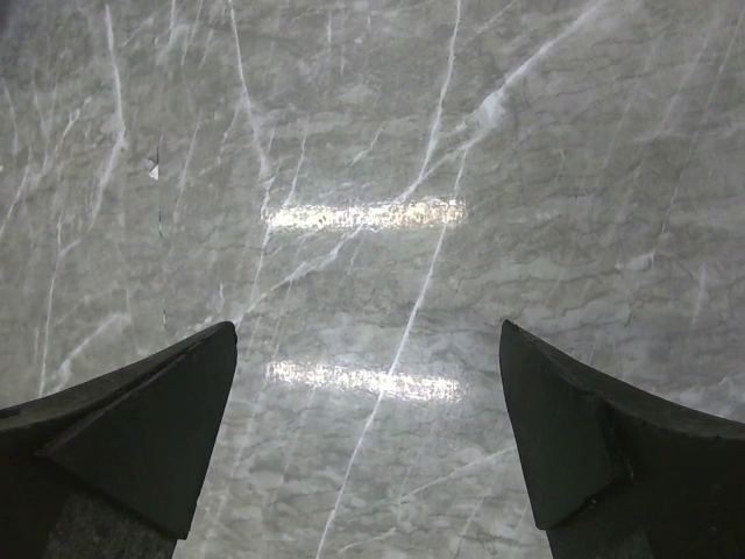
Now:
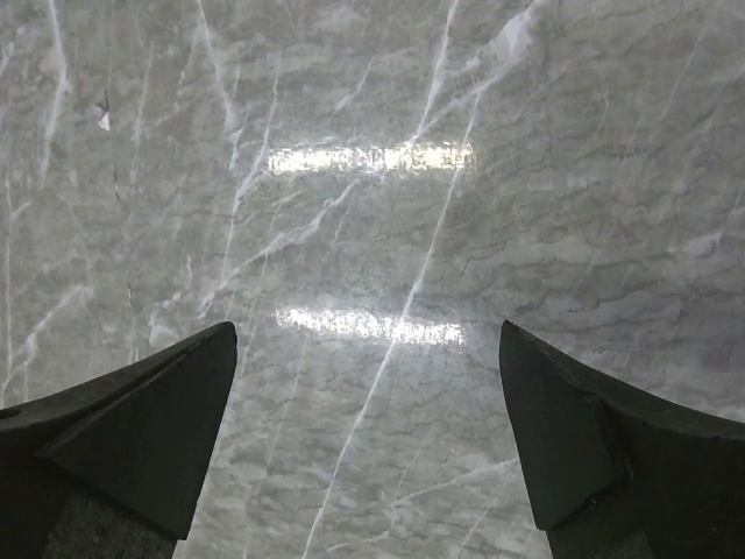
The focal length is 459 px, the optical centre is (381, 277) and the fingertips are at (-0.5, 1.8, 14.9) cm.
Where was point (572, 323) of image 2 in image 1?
[545, 328]
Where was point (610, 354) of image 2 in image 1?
[577, 353]
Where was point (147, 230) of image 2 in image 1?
[185, 262]
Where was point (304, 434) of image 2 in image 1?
[319, 440]
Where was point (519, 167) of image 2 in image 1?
[499, 204]
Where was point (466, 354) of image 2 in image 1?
[460, 359]
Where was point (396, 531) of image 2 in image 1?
[402, 527]
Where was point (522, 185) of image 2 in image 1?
[501, 219]
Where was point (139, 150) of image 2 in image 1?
[183, 196]
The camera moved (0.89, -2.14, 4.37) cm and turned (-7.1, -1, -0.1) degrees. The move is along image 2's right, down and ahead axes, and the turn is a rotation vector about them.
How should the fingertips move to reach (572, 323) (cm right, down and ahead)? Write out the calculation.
In image 1: (545, 328)
Lens distortion: small
Corrected for the turn = (545, 328) rotated by (7.1, 1, 0.1) degrees = (553, 271)
Shift in y = 271 - 323 = -52 px
Pixels from centre = 271 - 277 = -6 px
Depth = (focal length × move down - pixels from centre × move ahead) / shift = (459 × (-2.14) - (-6) × 4.37) / (-52) = (-982.26 - (-26.22)) / (-52) = -956.04 / (-52) = 18.4 cm
Right of the camera = (x - centre x) × depth / focal length = (572 - 381) × 18.4 / 459 = 7.7 cm
Down from the camera = (y - centre y) × depth / focal length = (323 - 277) × 18.4 / 459 = 1.8 cm
From the fingertips = (right, down, depth) - fingertips = (7.7, 1.8, 18.4) - (-0.5, 1.8, 14.9) = (8.2, 0.0, 3.5) cm
Would the fingertips close on that exact spot? no
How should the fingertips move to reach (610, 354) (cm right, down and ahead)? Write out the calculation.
In image 1: (577, 353)
Lens distortion: small
Corrected for the turn = (577, 353) rotated by (7.1, 1, 0.1) degrees = (584, 296)
Shift in y = 296 - 354 = -58 px
Pixels from centre = 296 - 277 = 19 px
Depth = (focal length × move down - pixels from centre × move ahead) / shift = (459 × (-2.14) - 19 × 4.37) / (-58) = (-982.26 - 83.03) / (-58) = -1065.29 / (-58) = 18.4 cm
Right of the camera = (x - centre x) × depth / focal length = (610 - 381) × 18.4 / 459 = 9.2 cm
Down from the camera = (y - centre y) × depth / focal length = (354 - 277) × 18.4 / 459 = 3.1 cm
From the fingertips = (right, down, depth) - fingertips = (9.2, 3.1, 18.4) - (-0.5, 1.8, 14.9) = (9.7, 1.3, 3.5) cm
Would the fingertips close on that exact spot? no
